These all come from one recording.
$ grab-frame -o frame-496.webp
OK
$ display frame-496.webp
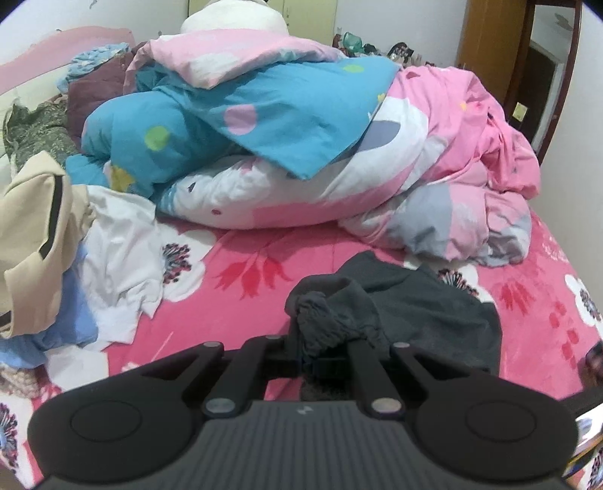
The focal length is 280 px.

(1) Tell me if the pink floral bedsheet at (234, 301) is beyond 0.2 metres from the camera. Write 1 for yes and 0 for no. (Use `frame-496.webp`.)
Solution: 1
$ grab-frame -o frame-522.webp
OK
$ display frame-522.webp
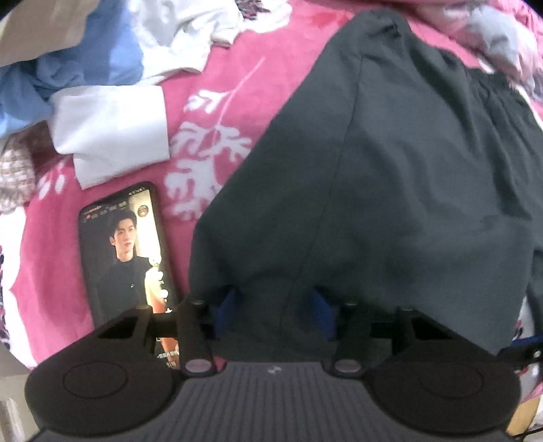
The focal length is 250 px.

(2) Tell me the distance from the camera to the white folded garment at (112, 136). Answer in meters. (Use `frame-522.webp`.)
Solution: 0.170
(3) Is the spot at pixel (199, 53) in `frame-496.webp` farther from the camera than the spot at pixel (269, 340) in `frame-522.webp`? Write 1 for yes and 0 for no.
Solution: 1
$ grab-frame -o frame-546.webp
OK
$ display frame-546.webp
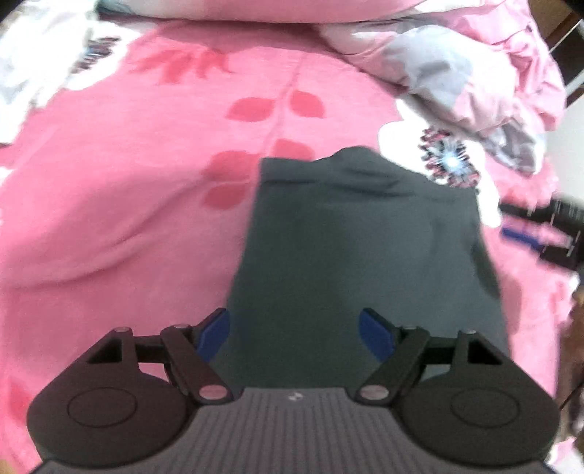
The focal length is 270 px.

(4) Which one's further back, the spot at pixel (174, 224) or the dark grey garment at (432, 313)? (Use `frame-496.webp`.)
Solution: spot at pixel (174, 224)
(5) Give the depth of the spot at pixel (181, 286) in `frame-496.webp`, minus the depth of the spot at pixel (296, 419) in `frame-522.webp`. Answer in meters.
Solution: 0.413
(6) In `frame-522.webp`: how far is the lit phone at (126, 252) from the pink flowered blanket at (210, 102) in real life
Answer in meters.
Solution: 0.152
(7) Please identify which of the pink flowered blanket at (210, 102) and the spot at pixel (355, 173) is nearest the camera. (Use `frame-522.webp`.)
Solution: spot at pixel (355, 173)
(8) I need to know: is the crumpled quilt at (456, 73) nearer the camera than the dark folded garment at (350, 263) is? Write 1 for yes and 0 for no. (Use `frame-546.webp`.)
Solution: 0
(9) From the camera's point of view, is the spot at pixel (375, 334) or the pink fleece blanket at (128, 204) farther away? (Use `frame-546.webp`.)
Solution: pink fleece blanket at (128, 204)
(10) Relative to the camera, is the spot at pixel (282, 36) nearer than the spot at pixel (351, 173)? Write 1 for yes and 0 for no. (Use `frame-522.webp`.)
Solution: 0
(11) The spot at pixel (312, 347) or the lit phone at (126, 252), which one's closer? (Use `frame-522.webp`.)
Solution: spot at pixel (312, 347)
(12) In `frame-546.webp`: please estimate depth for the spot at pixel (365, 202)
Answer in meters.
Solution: 0.234
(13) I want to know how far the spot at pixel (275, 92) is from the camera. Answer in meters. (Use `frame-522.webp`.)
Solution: 0.214
